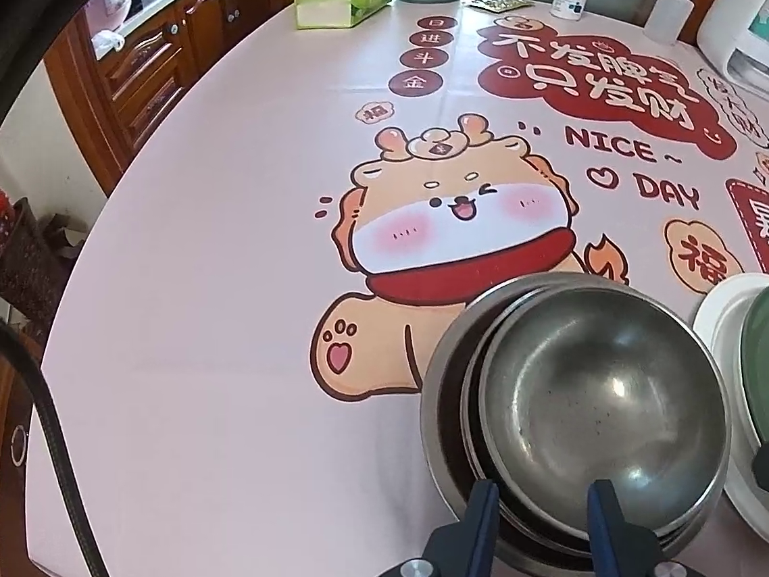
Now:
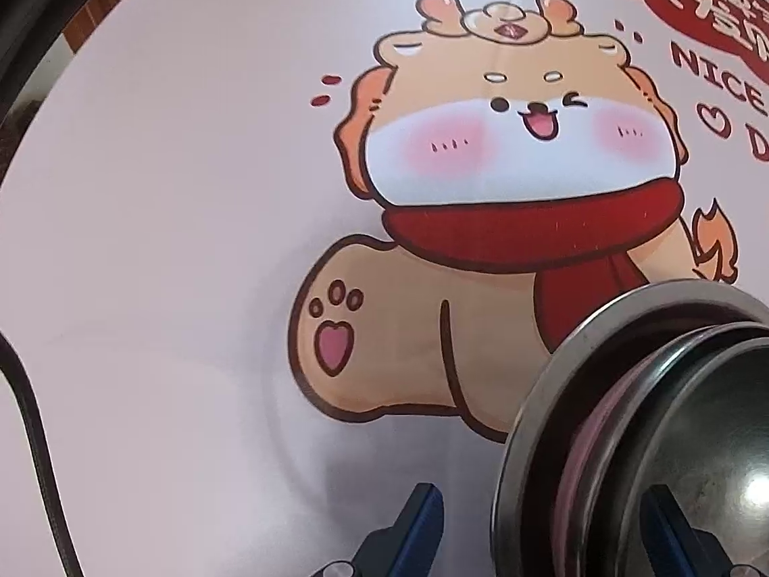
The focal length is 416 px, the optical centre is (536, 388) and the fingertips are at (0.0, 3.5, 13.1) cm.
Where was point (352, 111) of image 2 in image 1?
[341, 219]
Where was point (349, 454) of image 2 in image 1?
[351, 421]
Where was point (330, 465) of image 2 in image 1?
[339, 429]
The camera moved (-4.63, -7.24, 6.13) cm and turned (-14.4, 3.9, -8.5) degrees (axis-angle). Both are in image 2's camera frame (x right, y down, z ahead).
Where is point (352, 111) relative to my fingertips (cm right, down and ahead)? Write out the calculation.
Same point in image 1: (341, 219)
Lens distortion: too large to triangulate
Depth ≈ 13.9 cm
Right of the camera ≈ -8.1 cm
Down from the camera ≈ -12.2 cm
From the fingertips = (right, down, depth) - fingertips = (-8.1, -12.2, 13.9) - (0.0, 3.5, 13.1) = (-8.1, -15.7, 0.8) cm
Would the fingertips close on that exact spot? no
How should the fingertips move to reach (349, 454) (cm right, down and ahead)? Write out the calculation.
Same point in image 1: (351, 421)
Lens distortion: large, but it has little effect on this depth
Without the rotation = (351, 421) rotated by (14.4, -3.9, 8.5) degrees = (317, 284)
Parallax in y = 284 - 454 = -170 px
Pixels from centre = 284 - 388 = -104 px
Depth = (focal length · move down - pixels from centre · move ahead) / parallax = (416 · (-7.24) - (-104) · 6.13) / (-170) = (-3011.84 - (-637.52)) / (-170) = -2374.32 / (-170) = 14.0 cm
Right of the camera ≈ -6.8 cm
Down from the camera ≈ 2.4 cm
From the fingertips = (right, down, depth) - fingertips = (-6.8, 2.4, 14.0) - (0.0, 3.5, 13.1) = (-6.8, -1.1, 0.9) cm
Would the fingertips close on that exact spot? no
